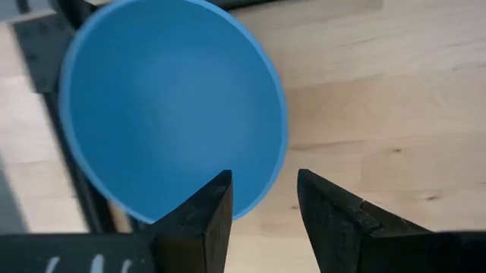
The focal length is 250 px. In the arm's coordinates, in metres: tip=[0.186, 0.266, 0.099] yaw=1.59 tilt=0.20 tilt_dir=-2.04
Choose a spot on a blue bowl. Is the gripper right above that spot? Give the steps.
Blue bowl: pixel (172, 108)
Going straight down, the gripper lands at: (274, 153)
Gap right in the picture ≈ -0.089 m
Gap up in the picture ≈ 0.019 m
Picture right, in the arm's axes = (cos(yaw), sin(yaw)) = (cos(1.59), sin(1.59)) = (-0.019, 1.000)
Picture up, in the arm's axes = (-sin(yaw), cos(yaw)) = (-1.000, -0.019)
Move = gap right · picture right + gap up · picture up = -0.089 · (-0.019, 1.000) + 0.019 · (-1.000, -0.019) = (-0.017, -0.089) m
Target = tip + move = (0.186, 0.266) + (-0.017, -0.089) = (0.169, 0.177) m
Distance to move = √((-0.017)² + (-0.089)²) = 0.091 m
Lined up (within 0.02 m)? 0.091 ≥ 0.02, so no
